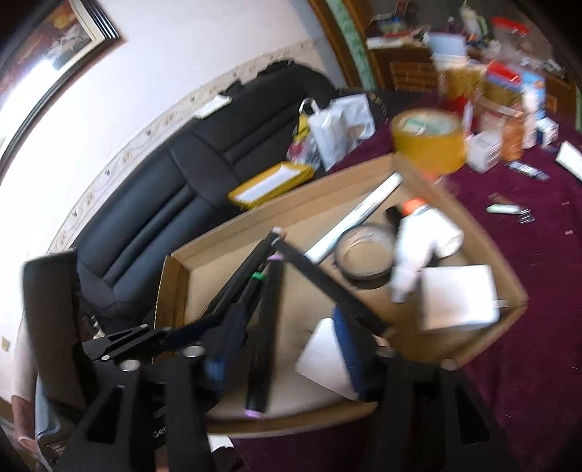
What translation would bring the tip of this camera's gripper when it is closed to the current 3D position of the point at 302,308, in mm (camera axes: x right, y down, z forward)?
(12, 14, 59)

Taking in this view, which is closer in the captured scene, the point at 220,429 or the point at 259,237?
the point at 220,429

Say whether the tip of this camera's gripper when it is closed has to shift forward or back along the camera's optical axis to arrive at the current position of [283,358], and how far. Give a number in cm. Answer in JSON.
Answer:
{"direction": "forward", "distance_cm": 3.8}

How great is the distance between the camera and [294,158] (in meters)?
0.975

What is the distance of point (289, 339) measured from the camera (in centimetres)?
17.5

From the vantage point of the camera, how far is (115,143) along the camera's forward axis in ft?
2.611

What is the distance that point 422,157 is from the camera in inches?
8.77

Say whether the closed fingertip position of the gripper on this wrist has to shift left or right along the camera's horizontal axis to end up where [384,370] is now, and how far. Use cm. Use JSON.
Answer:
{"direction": "right", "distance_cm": 3.5}

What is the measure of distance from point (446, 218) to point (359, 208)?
0.089 m

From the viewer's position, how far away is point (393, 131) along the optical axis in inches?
9.59

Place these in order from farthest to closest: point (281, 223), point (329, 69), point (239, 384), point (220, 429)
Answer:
1. point (329, 69)
2. point (281, 223)
3. point (239, 384)
4. point (220, 429)

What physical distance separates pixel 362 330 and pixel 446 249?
118mm

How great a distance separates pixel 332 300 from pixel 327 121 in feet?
2.529

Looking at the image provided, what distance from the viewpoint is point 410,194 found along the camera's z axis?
208mm

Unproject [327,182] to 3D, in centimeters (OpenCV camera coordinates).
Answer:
(4.3, -7.4, 23.1)

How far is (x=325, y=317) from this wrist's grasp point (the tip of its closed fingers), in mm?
58

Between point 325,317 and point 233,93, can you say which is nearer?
point 325,317

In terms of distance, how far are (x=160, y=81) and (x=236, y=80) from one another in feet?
1.398

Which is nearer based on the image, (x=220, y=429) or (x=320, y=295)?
(x=220, y=429)

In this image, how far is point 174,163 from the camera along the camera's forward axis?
844 millimetres

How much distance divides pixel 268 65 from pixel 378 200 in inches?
53.07

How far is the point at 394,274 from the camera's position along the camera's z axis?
6.10 inches

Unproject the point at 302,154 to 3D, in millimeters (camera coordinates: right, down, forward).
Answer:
(65, -427, 929)

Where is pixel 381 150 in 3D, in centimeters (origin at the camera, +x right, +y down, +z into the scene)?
(13.4, -14.3, 27.8)

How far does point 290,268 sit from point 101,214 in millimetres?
1041

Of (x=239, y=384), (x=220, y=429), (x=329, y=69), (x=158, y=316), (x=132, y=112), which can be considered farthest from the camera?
(x=329, y=69)

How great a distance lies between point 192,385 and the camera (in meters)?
0.061
